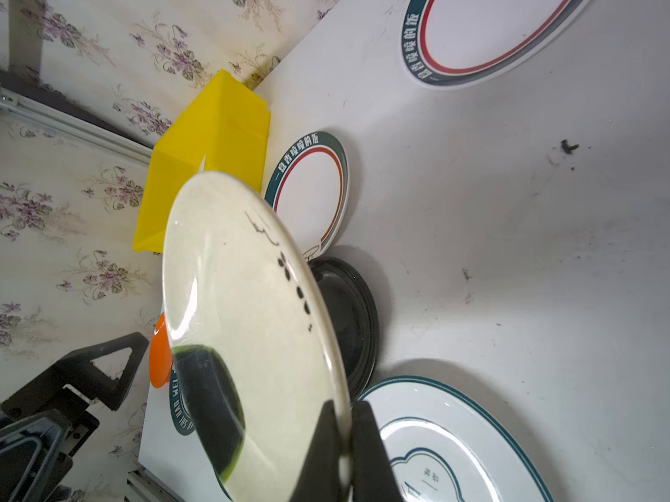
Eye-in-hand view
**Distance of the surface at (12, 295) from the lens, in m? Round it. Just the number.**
0.61

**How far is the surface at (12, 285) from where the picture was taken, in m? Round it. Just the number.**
0.61

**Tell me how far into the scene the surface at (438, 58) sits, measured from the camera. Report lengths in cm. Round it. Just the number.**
29

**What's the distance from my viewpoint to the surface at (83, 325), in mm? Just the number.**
674

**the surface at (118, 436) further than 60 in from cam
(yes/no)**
no

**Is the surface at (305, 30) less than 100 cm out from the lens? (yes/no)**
yes

